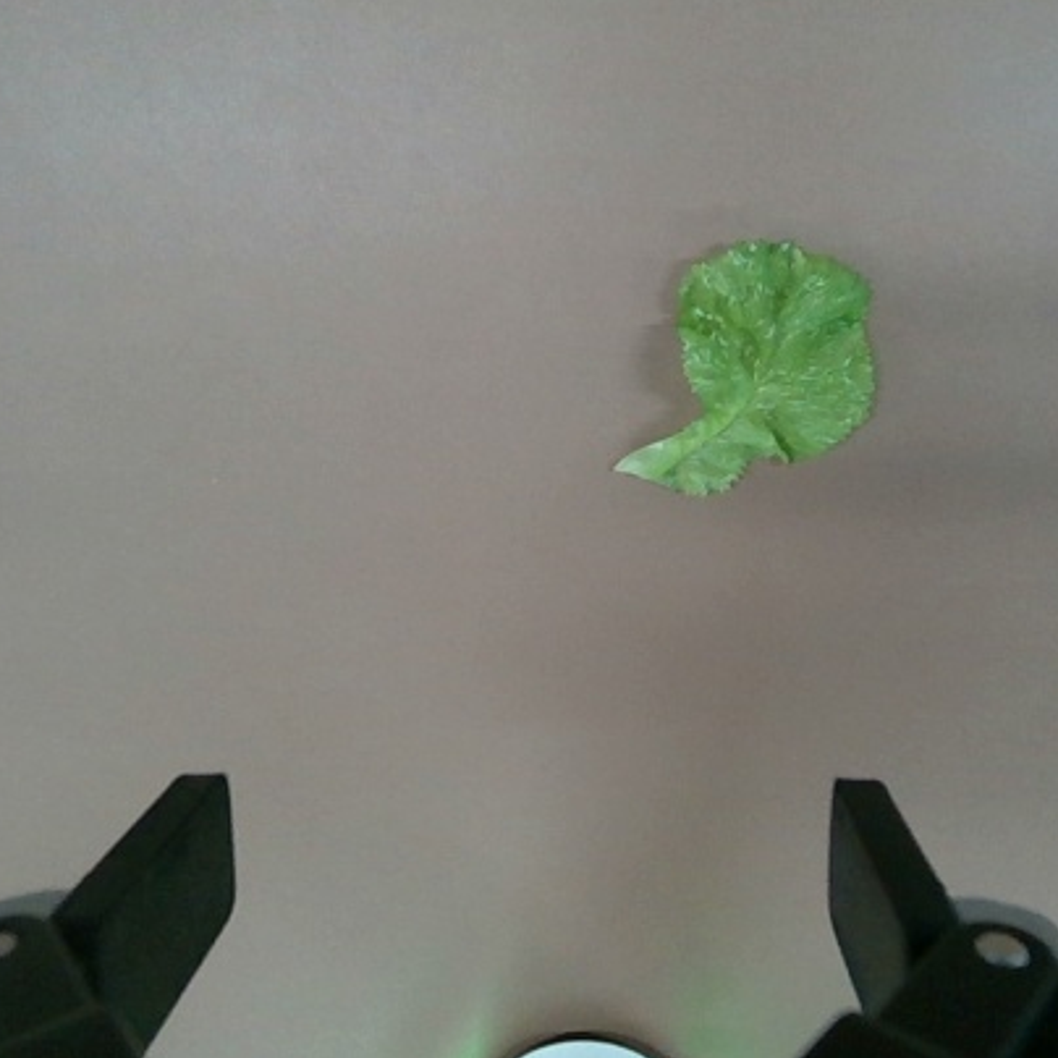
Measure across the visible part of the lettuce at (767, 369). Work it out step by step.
True span ≈ 14.0 cm
Endpoints: (725, 487), (809, 256)
Apparent span = √((809 - 725)² + (487 - 256)²) = 246 px
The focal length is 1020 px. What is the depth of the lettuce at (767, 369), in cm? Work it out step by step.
Distance from the camera = focal length · true span / apparent span = 1020 · 14.0 / 246 = 58.0 cm
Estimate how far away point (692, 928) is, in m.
0.675
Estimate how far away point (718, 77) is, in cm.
54.5
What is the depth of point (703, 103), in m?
0.548
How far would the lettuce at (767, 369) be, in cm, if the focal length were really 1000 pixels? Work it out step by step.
Distance from the camera = focal length · true span / apparent span = 1000 · 14.0 / 246 = 56.9 cm
